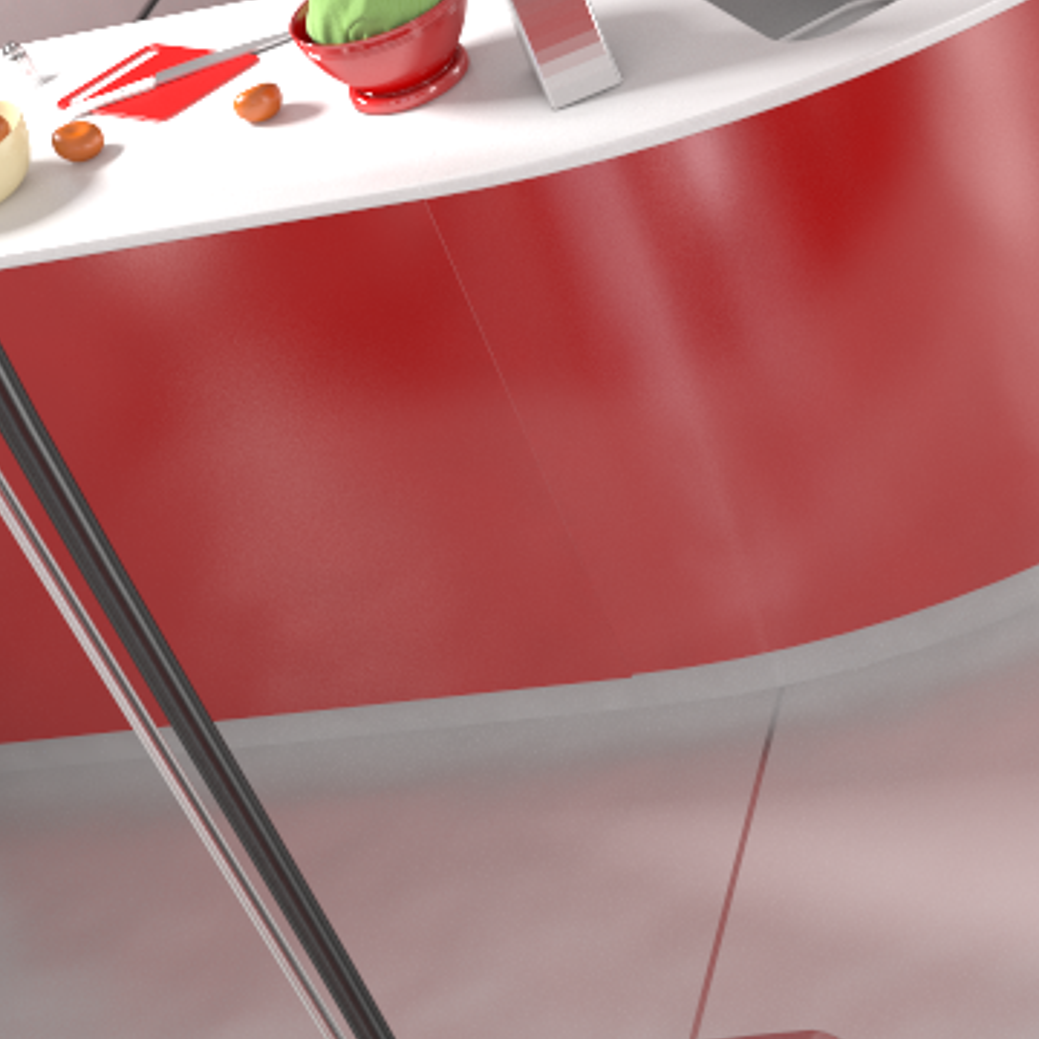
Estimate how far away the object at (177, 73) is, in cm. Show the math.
Edges: (89, 110), (290, 37)
True size ≈ 28.7 cm
Size in the image = √((290 − 89)² + (110 − 37)²) = 214 px
Focal length ≈ 2560 px
Distance = focal length × true size / size in the image = 2560 × 28.7 / 214 = 343.3 cm
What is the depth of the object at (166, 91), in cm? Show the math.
Edges: (93, 109), (253, 56)
True size ≈ 22.7 cm
Size in the image = √((253 − 93)² + (109 − 56)²) = 169 px
Distance = focal length × true size / size in the image = 2560 × 22.7 / 169 = 343.9 cm
